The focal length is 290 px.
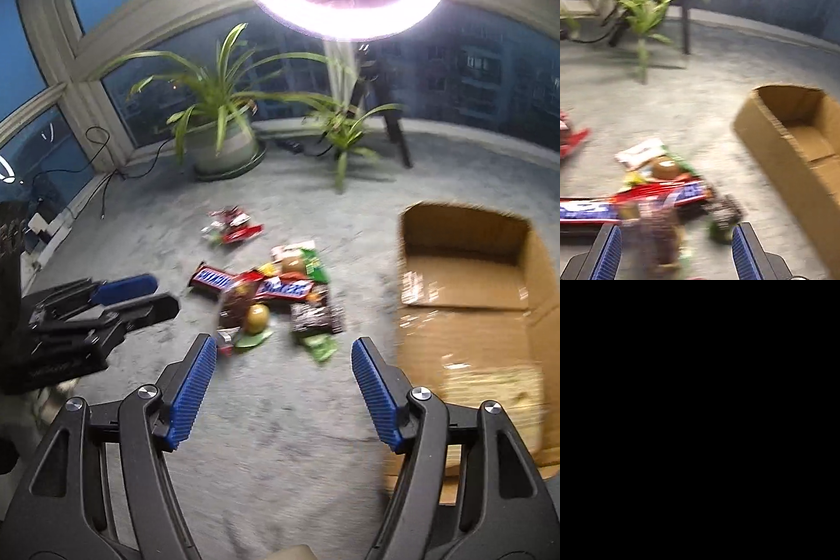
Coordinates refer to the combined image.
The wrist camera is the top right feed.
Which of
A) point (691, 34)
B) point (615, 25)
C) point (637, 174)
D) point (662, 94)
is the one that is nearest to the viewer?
point (637, 174)

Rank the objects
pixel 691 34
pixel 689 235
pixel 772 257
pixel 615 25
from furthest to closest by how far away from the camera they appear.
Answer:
pixel 691 34, pixel 615 25, pixel 689 235, pixel 772 257

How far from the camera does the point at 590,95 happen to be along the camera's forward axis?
32.1cm

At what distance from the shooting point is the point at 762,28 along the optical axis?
708 mm

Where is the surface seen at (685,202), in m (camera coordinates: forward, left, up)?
(0.240, 0.012, -0.053)

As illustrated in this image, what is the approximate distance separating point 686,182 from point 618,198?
0.223 ft

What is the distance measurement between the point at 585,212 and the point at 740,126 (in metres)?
0.211

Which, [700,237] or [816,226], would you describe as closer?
[700,237]

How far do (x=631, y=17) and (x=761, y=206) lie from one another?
285 millimetres

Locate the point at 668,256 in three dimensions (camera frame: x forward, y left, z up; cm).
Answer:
(18.4, 2.0, -7.9)

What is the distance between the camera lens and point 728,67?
49.4 centimetres

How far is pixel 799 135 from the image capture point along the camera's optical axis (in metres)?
0.407

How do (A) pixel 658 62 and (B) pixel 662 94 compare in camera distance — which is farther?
(A) pixel 658 62

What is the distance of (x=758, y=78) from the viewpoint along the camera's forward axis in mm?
504

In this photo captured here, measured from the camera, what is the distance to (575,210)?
19.7 cm

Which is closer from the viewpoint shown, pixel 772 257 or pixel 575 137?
pixel 772 257

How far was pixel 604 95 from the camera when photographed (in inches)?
12.97

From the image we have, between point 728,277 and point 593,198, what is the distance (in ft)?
0.424

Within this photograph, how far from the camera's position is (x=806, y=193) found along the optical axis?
0.884 ft

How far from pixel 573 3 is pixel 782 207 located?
48.6 cm

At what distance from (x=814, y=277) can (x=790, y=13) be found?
0.719 m

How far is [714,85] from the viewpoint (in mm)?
431

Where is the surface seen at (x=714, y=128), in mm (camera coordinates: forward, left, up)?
(355, -18, 14)
